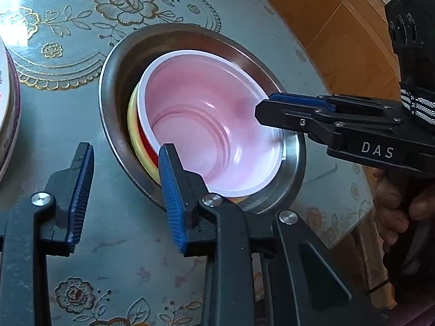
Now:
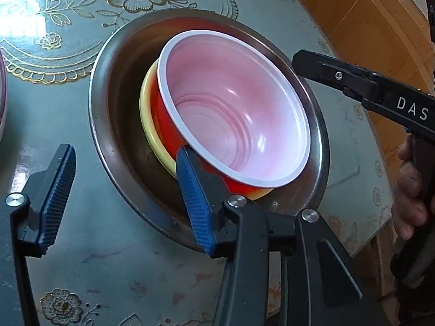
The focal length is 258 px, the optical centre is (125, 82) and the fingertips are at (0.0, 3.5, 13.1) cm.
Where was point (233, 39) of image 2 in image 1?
[216, 58]
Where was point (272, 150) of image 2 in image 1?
[247, 160]
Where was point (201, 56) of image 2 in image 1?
[187, 73]
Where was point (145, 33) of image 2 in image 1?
[141, 45]
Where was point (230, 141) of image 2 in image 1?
[212, 151]
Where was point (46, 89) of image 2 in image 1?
[51, 94]
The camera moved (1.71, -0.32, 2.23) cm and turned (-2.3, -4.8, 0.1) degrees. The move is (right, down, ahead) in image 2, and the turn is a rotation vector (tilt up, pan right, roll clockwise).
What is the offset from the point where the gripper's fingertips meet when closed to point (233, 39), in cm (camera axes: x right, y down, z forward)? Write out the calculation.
Same point in image 1: (216, 58)
Lens distortion: too large to triangulate
Estimated depth ≈ 16.5 cm
Right of the camera ≈ 7.5 cm
Down from the camera ≈ -2.9 cm
Offset = (right, down, depth) - fingertips = (7.5, -2.9, 16.5) - (0.0, 3.5, 13.1) = (7.5, -6.4, 3.4) cm
If I closed now, would that point be between the fingertips? no
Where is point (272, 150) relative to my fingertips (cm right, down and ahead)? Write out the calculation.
Same point in image 1: (247, 160)
Lens distortion: too large to triangulate
Estimated depth ≈ 15.1 cm
Right of the camera ≈ 10.0 cm
Down from the camera ≈ 4.7 cm
Offset = (right, down, depth) - fingertips = (10.0, 4.7, 15.1) - (0.0, 3.5, 13.1) = (10.0, 1.2, 2.0) cm
If I closed now, would that point be between the fingertips? no
